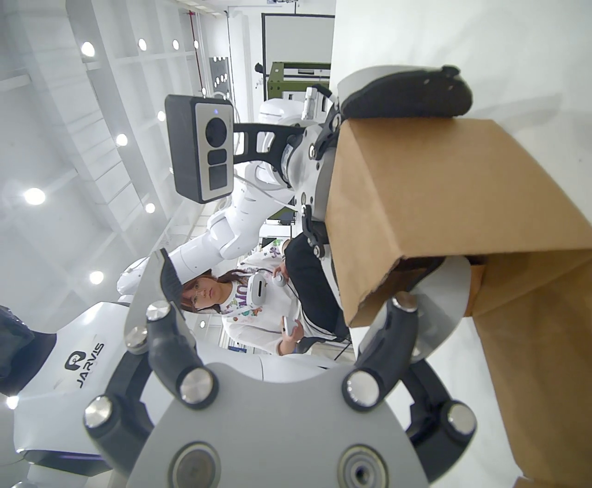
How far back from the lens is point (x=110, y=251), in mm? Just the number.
4160

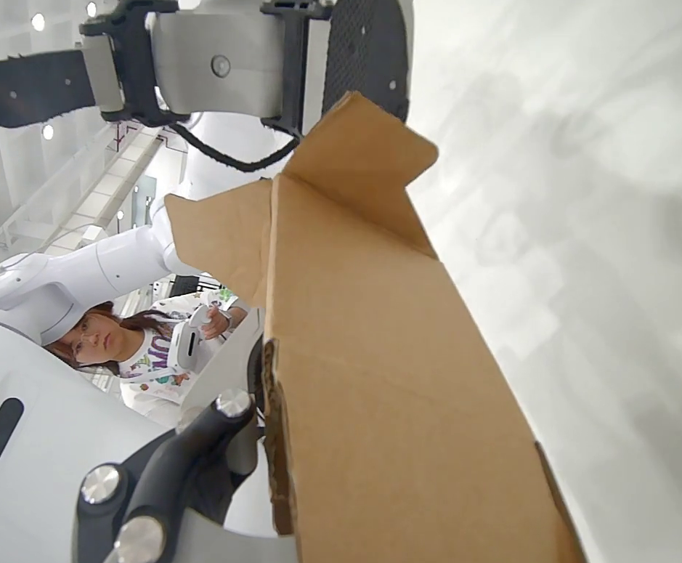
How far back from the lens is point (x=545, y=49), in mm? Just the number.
279

